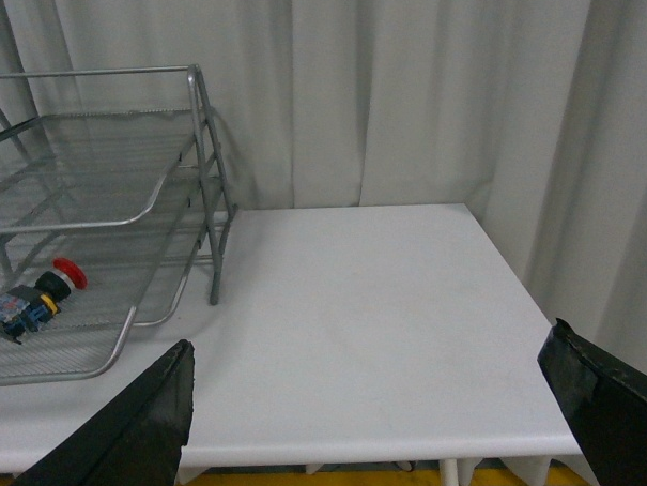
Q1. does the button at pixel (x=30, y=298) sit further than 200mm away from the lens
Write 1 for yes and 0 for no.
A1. 1

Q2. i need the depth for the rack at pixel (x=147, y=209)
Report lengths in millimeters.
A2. 402mm

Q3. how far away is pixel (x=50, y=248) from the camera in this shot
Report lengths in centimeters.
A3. 62cm

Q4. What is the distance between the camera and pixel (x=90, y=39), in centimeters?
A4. 59cm

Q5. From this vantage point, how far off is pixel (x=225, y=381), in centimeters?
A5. 44cm

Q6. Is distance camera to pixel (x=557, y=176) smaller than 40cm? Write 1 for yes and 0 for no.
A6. 0

